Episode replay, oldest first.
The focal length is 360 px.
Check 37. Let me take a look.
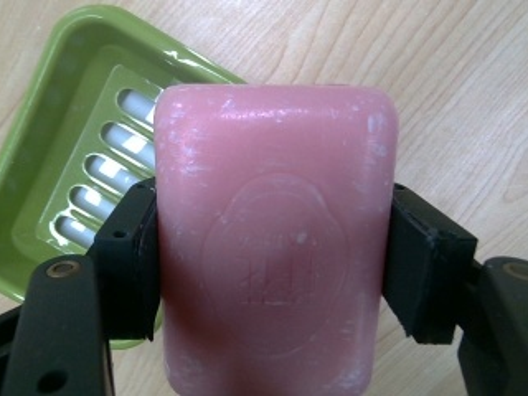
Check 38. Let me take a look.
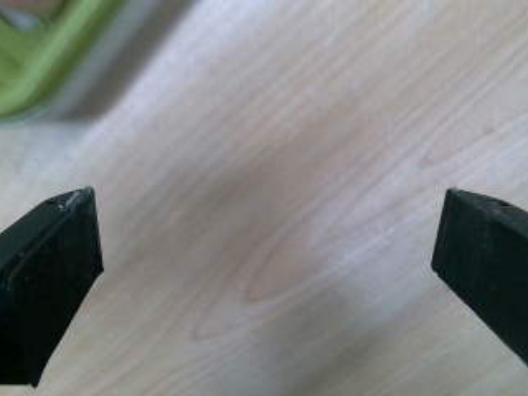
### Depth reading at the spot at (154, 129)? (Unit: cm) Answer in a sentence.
In this image, the depth of the spot at (154, 129) is roughly 12.8 centimeters.

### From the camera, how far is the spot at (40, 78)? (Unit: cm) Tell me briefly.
The spot at (40, 78) is at a depth of 8.9 centimeters.

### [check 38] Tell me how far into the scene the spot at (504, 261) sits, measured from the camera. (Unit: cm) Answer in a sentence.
Looking through the camera, the spot at (504, 261) is about 8.0 centimeters away.

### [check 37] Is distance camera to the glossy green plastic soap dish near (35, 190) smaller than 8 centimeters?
No

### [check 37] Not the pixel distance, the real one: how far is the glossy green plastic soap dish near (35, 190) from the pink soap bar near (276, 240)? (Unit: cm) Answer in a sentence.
The glossy green plastic soap dish near (35, 190) and the pink soap bar near (276, 240) are 14.1 centimeters apart.

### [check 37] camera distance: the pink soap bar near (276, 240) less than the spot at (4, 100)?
Yes

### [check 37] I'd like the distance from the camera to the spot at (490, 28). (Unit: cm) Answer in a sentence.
Measured from the camera, the spot at (490, 28) is 16.8 centimeters away.

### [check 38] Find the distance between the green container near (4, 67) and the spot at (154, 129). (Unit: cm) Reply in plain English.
Straight-line distance, the green container near (4, 67) to the spot at (154, 129): 5.1 centimeters.

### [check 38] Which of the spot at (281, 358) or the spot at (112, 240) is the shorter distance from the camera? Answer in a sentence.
Of the spot at (112, 240) and the spot at (281, 358), the one nearer the lens is the spot at (112, 240).

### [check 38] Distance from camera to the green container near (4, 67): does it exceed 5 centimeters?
Yes

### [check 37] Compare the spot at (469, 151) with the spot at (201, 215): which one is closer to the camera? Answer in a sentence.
Between the spot at (469, 151) and the spot at (201, 215), the lens is nearest to the spot at (201, 215).

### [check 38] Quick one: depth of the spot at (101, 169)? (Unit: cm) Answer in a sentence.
The spot at (101, 169) lies at roughly 12.9 centimeters from the camera.

